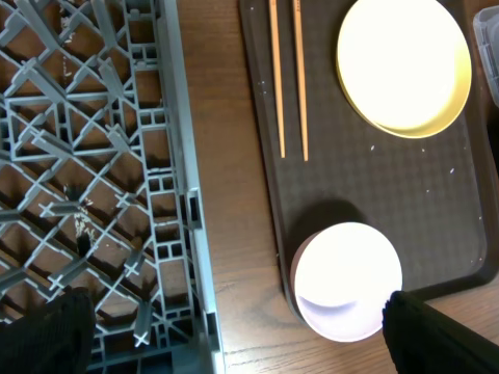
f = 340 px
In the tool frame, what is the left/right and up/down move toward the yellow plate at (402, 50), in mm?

right by 202 mm / up by 42 mm

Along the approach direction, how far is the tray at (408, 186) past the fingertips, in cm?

30.2 cm

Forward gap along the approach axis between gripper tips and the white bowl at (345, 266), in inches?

9.2 in

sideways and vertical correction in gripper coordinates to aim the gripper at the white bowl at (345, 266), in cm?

right by 11.9 cm / down by 17.7 cm

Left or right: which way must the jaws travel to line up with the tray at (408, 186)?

right

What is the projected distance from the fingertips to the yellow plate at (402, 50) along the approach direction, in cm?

38.1 cm

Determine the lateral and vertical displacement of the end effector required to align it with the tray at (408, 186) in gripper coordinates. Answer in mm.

right by 206 mm / down by 109 mm

